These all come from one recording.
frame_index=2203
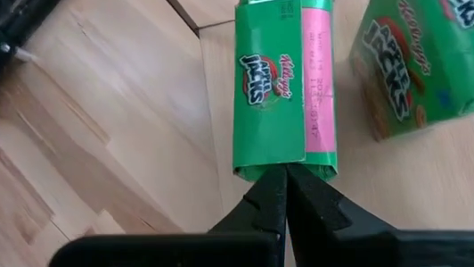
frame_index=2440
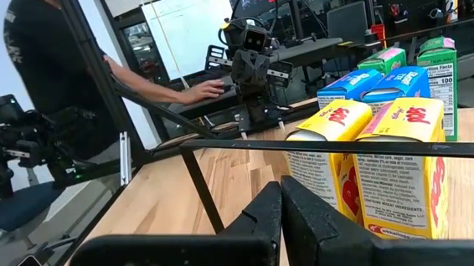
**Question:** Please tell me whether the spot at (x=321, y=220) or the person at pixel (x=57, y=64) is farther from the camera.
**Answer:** the person at pixel (x=57, y=64)

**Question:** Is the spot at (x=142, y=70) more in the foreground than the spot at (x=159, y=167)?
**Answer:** no

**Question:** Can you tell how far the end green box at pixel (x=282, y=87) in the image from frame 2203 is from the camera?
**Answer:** around 10.9 cm

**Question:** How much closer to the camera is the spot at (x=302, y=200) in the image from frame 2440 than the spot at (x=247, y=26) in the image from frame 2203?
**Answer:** 3.7 cm

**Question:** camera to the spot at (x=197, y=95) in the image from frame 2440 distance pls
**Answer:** around 105.2 cm

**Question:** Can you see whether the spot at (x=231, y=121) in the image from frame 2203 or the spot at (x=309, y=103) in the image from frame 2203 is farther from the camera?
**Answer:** the spot at (x=231, y=121) in the image from frame 2203

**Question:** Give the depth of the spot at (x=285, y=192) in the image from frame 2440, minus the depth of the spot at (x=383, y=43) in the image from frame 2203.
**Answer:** -5.6 cm

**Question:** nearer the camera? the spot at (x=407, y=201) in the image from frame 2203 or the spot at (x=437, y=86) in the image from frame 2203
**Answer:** the spot at (x=437, y=86) in the image from frame 2203

